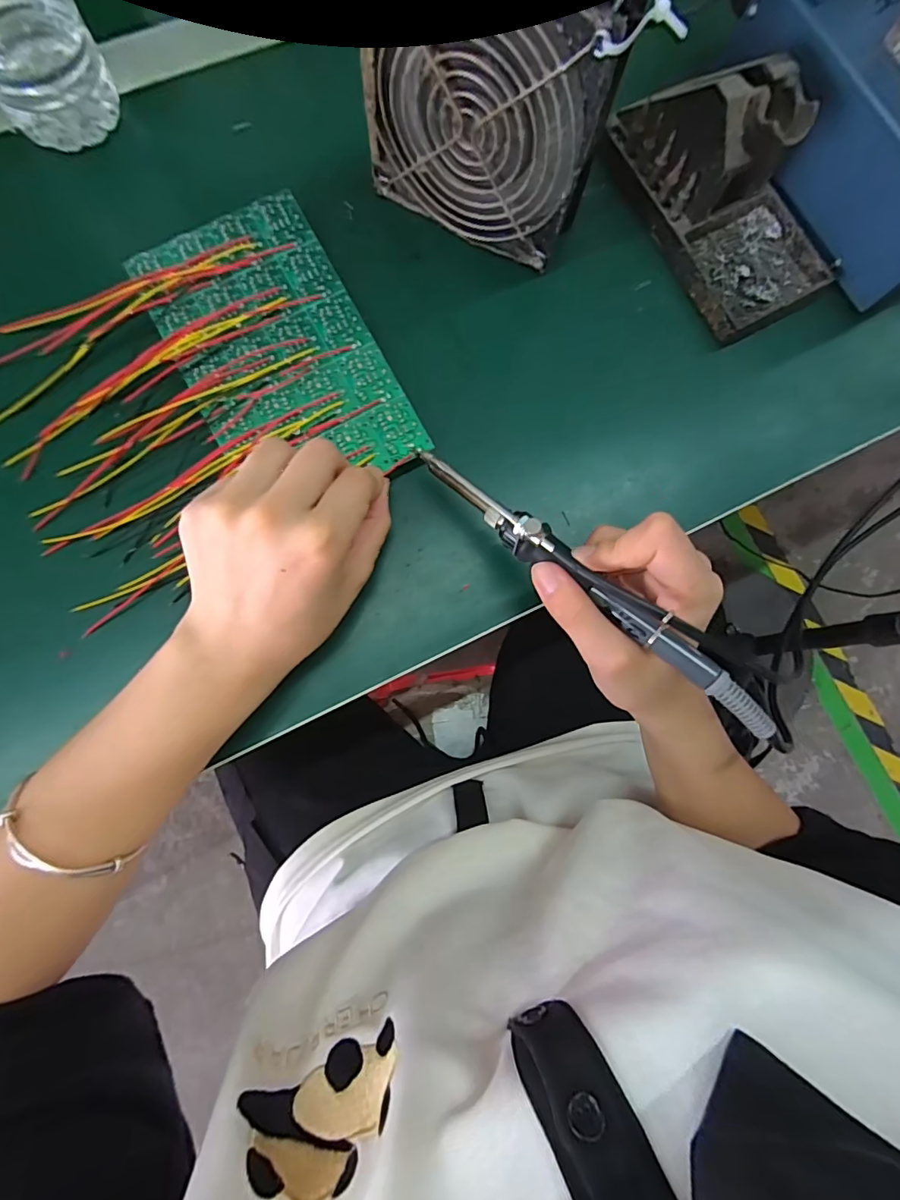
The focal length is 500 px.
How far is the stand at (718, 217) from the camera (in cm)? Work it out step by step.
Edge pixels: (684, 82), (797, 307)
Physical size ≈ 14.5 cm
Size in pixels = sqrt((797 - 684)^2 + (307 - 82)^2) = 252 px
Depth = focal length * physical size / size in pixels = 500 * 14.5 / 252 = 28.8 cm
